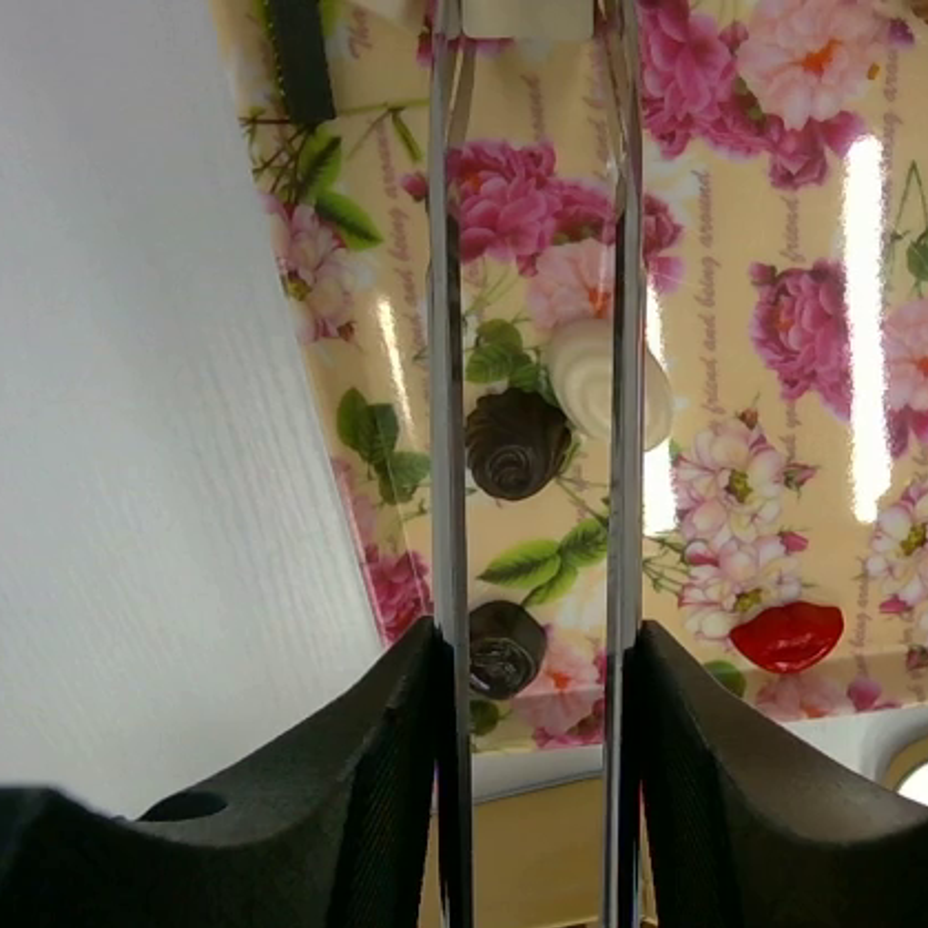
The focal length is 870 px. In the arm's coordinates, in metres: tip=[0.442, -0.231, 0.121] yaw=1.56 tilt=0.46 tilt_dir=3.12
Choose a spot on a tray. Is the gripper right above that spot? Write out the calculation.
Tray: pixel (915, 353)
Where the gripper would land: (537, 477)
Offset right in the picture ≈ 0.100 m
Offset up in the picture ≈ 0.029 m
Picture right, in the arm's axes = (cos(yaw), sin(yaw)) = (cos(1.56), sin(1.56)) = (0.011, 1.000)
Picture up, in the arm's axes = (-sin(yaw), cos(yaw)) = (-1.000, 0.011)
Move = offset right · picture right + offset up · picture up = 0.100 · (0.011, 1.000) + 0.029 · (-1.000, 0.011) = (-0.028, 0.100) m
Goal = tip + move = (0.442, -0.231) + (-0.028, 0.100) = (0.414, -0.131) m
Length of the move = √((-0.028)² + 0.100²) = 0.104 m
Lined up (within 0.02 m)? 0.104 ≥ 0.02, so no
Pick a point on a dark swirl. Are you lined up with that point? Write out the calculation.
Dark swirl: pixel (517, 432)
Where the gripper would land: (537, 477)
Offset right in the picture ≈ -0.004 m
Offset up in the picture ≈ 0.011 m
Picture right, in the arm's axes = (cos(yaw), sin(yaw)) = (cos(1.56), sin(1.56)) = (0.011, 1.000)
Picture up, in the arm's axes = (-sin(yaw), cos(yaw)) = (-1.000, 0.011)
Move = offset right · picture right + offset up · picture up = -0.004 · (0.011, 1.000) + 0.011 · (-1.000, 0.011) = (-0.011, -0.004) m
Goal = tip + move = (0.442, -0.231) + (-0.011, -0.004) = (0.431, -0.235) m
Length of the move = √((-0.011)² + (-0.004)²) = 0.012 m
Lined up (within 0.02 m)? 0.012 < 0.02, so yes
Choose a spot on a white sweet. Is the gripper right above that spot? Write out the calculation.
White sweet: pixel (581, 348)
Where the gripper would land: (537, 477)
Offset right in the picture ≈ 0.012 m
Offset up in the picture ≈ 0.031 m
Picture right, in the arm's axes = (cos(yaw), sin(yaw)) = (cos(1.56), sin(1.56)) = (0.011, 1.000)
Picture up, in the arm's axes = (-sin(yaw), cos(yaw)) = (-1.000, 0.011)
Move = offset right · picture right + offset up · picture up = 0.012 · (0.011, 1.000) + 0.031 · (-1.000, 0.011) = (-0.031, 0.012) m
Goal = tip + move = (0.442, -0.231) + (-0.031, 0.012) = (0.411, -0.219) m
Length of the move = √((-0.031)² + 0.012²) = 0.033 m
Lined up (within 0.02 m)? 0.033 ≥ 0.02, so no
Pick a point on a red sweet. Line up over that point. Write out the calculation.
Red sweet: pixel (791, 636)
Where the gripper would land: (537, 477)
Offset right in the picture ≈ 0.076 m
Offset up in the picture ≈ -0.054 m
Picture right, in the arm's axes = (cos(yaw), sin(yaw)) = (cos(1.56), sin(1.56)) = (0.011, 1.000)
Picture up, in the arm's axes = (-sin(yaw), cos(yaw)) = (-1.000, 0.011)
Move = offset right · picture right + offset up · picture up = 0.076 · (0.011, 1.000) + (-0.054) · (-1.000, 0.011) = (0.055, 0.075) m
Goal = tip + move = (0.442, -0.231) + (0.055, 0.075) = (0.497, -0.156) m
Length of the move = √(0.055² + 0.075²) = 0.093 m
Lined up already (within 0.02 m)? 0.093 ≥ 0.02, so no
